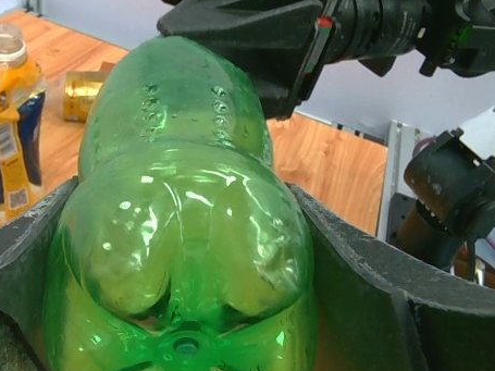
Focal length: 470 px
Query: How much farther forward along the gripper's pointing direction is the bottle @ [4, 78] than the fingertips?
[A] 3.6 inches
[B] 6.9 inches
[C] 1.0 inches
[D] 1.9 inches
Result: [B]
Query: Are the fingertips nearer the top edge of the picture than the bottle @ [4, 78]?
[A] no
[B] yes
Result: [A]
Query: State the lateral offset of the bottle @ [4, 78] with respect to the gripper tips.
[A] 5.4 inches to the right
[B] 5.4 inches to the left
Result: [B]
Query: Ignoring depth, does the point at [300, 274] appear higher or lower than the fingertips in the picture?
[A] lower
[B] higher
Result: [A]
